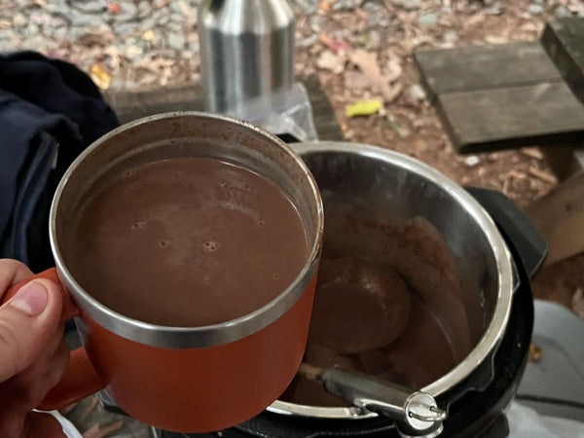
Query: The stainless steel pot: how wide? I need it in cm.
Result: Just about 23.6 cm.
